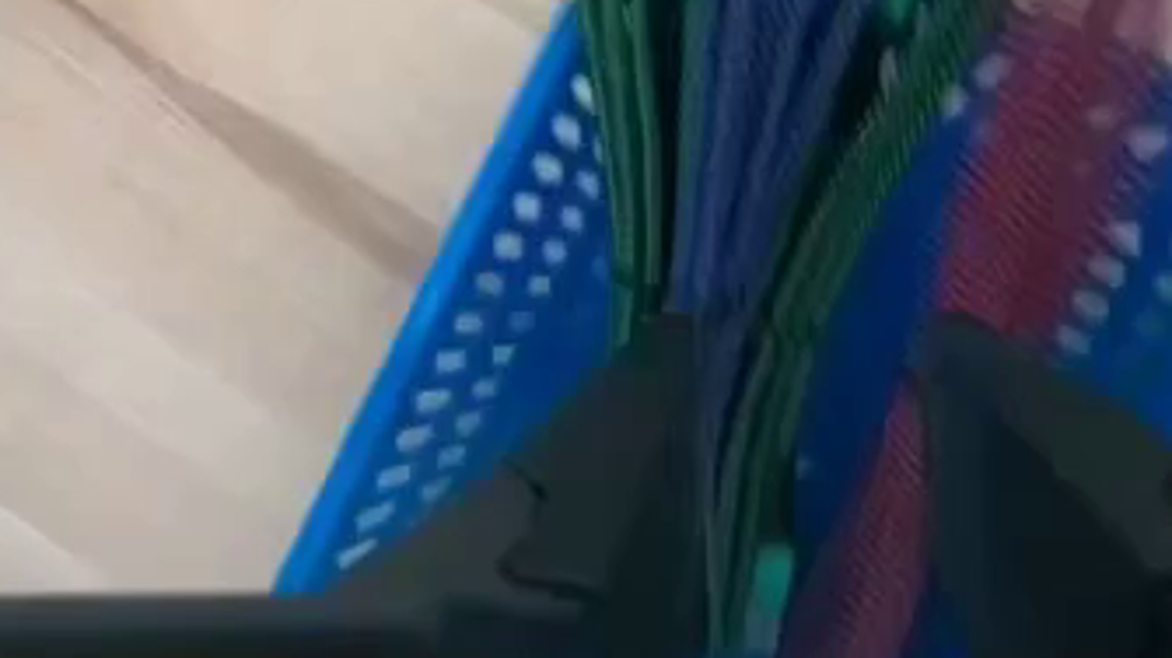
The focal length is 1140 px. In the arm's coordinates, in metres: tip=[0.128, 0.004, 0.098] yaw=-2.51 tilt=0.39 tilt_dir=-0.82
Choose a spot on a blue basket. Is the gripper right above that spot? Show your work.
Blue basket: pixel (474, 334)
Where the gripper would land: (800, 306)
Offset right in the picture ≈ -0.052 m
Offset up in the picture ≈ -0.007 m
Picture right, in the arm's axes = (cos(yaw), sin(yaw)) = (cos(-2.51), sin(-2.51)) = (-0.807, -0.590)
Picture up, in the arm's axes = (-sin(yaw), cos(yaw)) = (0.590, -0.807)
Move = offset right × picture right + offset up × picture up = -0.052 × (-0.807, -0.590) + (-0.007) × (0.590, -0.807) = (0.038, 0.036) m
Target = tip + move = (0.128, 0.004) + (0.038, 0.036) = (0.166, 0.040) m
Distance to move = √(0.038² + 0.036²) = 0.052 m
Lined up (within 0.02 m)? 0.052 ≥ 0.02, so no
